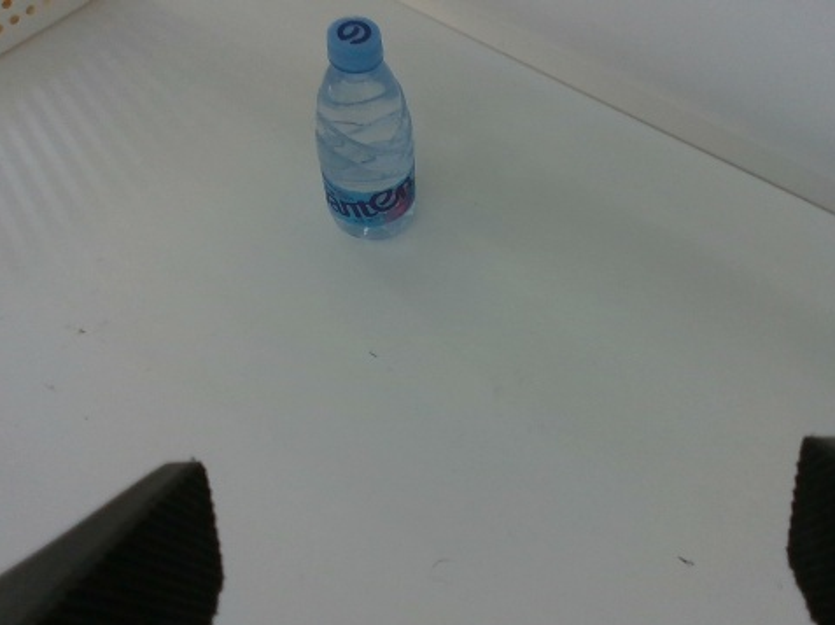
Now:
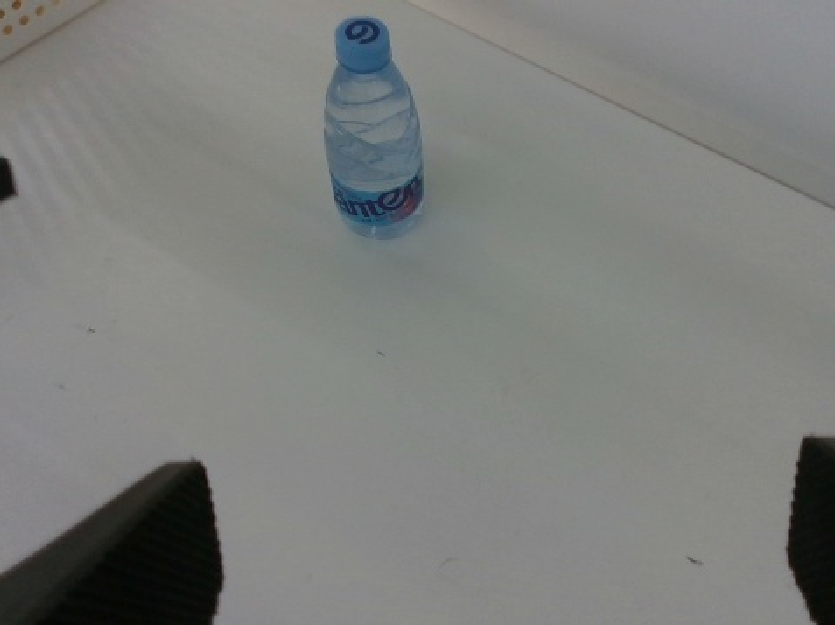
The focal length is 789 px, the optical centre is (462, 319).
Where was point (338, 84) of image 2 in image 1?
[330, 85]
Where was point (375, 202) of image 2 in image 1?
[367, 202]
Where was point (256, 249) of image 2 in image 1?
[248, 250]
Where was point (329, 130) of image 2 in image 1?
[321, 130]
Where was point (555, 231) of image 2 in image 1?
[548, 232]
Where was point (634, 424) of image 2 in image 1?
[627, 424]
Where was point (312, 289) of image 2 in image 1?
[304, 290]
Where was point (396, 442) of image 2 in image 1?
[389, 443]
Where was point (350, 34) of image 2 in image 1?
[342, 34]
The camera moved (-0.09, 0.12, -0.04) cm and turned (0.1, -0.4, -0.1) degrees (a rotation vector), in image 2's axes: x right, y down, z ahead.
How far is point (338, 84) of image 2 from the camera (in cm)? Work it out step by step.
Match in image 1: (330, 85)
Lens distortion: small
Without the rotation = (330, 85) rotated by (-0.1, 0.4, 0.1) degrees = (336, 87)
Shift in y = 87 - 84 = 3 px, too small to triangulate
Depth ~ 49.5 cm
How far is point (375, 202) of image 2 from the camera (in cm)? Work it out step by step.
Match in image 1: (367, 202)
Lens distortion: small
Without the rotation = (367, 202) rotated by (-0.1, 0.4, 0.1) degrees = (373, 203)
Shift in x = 373 - 375 = -2 px, too small to triangulate
Depth ~ 55.7 cm
